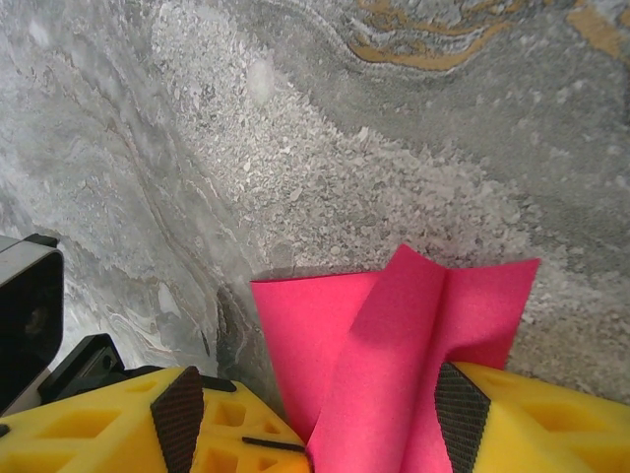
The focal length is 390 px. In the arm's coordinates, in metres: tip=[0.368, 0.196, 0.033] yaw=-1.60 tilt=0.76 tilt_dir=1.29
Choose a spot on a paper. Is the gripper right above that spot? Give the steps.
Paper: pixel (359, 342)
Where the gripper would land: (355, 358)
Error right in the picture ~ 0.000 m
Error up in the picture ~ 0.004 m
Picture right, in the arm's axes = (cos(yaw), sin(yaw)) = (cos(-1.60), sin(-1.60)) = (-0.029, -1.000)
Picture up, in the arm's axes = (-sin(yaw), cos(yaw)) = (1.000, -0.029)
Move = error right * picture right + error up * picture up = 0.000 * (-0.029, -1.000) + 0.004 * (1.000, -0.029) = (0.004, 0.000) m
Target = tip + move = (0.368, 0.196) + (0.004, 0.000) = (0.372, 0.196) m
Length of the move = sqrt(0.004**2 + 0.000**2) = 0.004 m
Lined up (within 0.02 m)? 0.004 < 0.02, so yes
